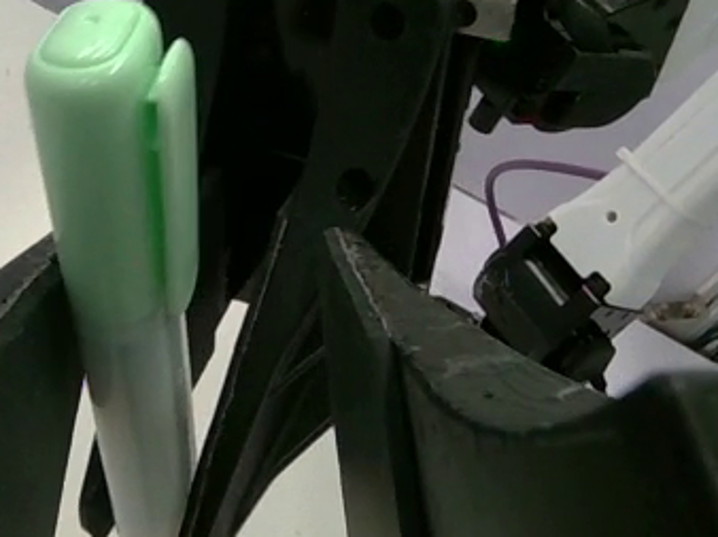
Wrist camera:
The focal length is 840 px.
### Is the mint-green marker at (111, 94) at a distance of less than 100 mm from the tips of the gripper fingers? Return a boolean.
true

